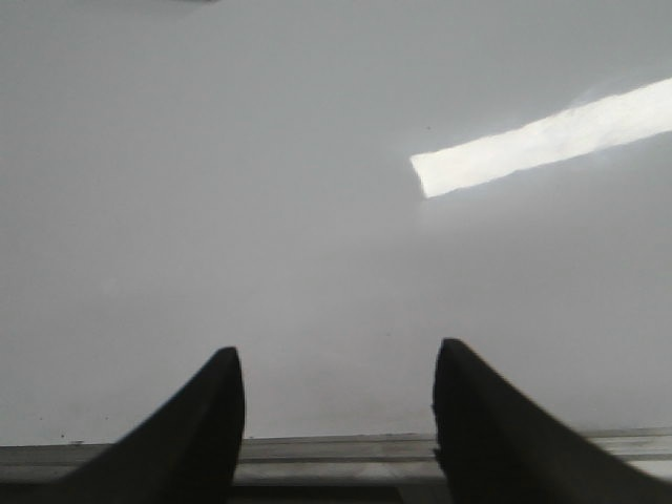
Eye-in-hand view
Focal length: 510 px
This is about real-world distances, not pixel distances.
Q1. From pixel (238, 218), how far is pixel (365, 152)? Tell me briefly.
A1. 3.4 in

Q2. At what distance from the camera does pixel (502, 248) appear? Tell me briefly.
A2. Around 9.8 in.

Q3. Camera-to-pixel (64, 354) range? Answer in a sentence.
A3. Its depth is about 12.9 in.

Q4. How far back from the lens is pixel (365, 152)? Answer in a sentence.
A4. Its depth is about 11.3 in.

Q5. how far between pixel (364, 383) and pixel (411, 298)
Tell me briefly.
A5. Somewhere around 1.9 in.

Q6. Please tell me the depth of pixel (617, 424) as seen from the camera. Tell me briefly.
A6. Roughly 8.5 in.

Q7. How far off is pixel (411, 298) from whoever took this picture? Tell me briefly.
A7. About 10.2 in from the camera.

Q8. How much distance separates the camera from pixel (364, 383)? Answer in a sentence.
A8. I'd say 10.1 in.

